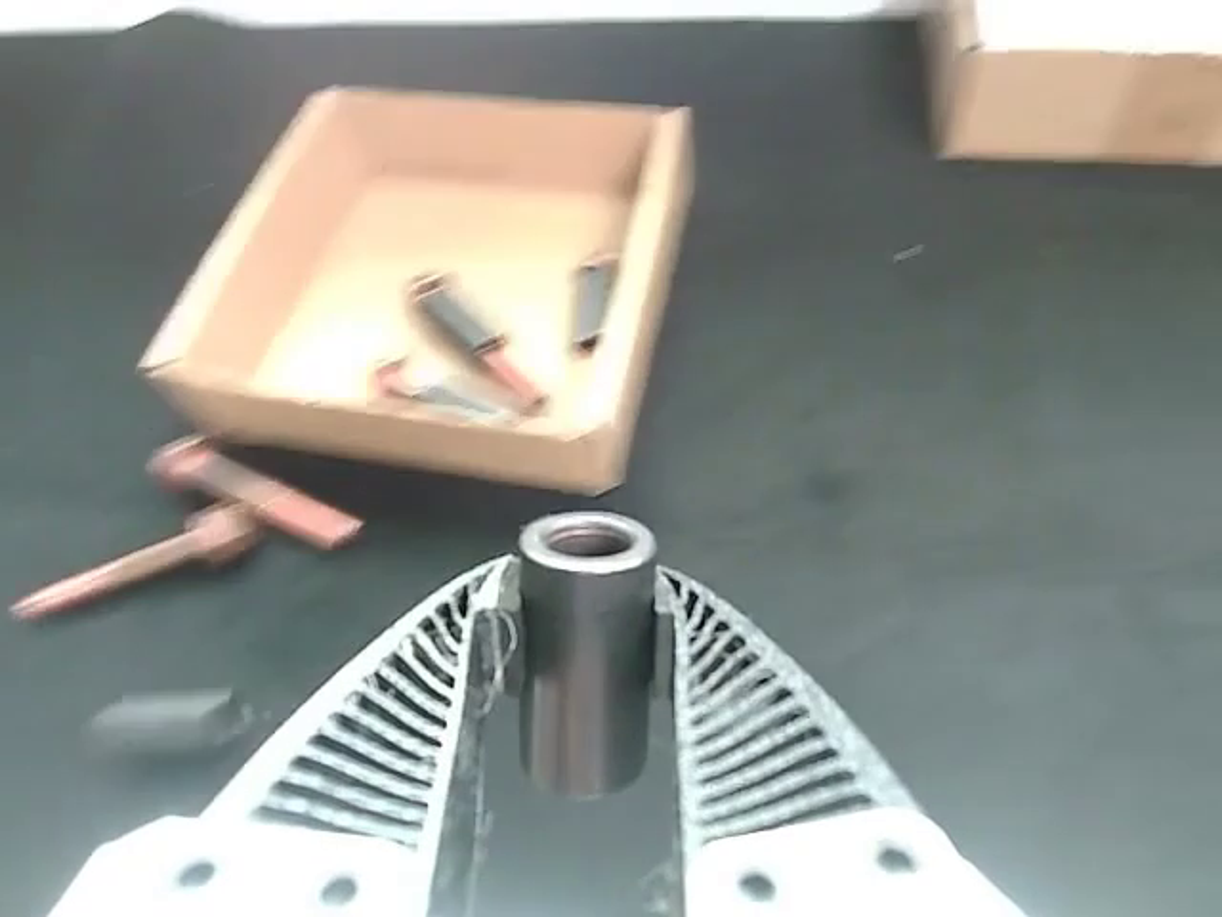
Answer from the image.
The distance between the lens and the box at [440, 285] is 343 mm.
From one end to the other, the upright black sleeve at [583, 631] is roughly 41 mm.
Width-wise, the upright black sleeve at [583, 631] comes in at 19 mm.
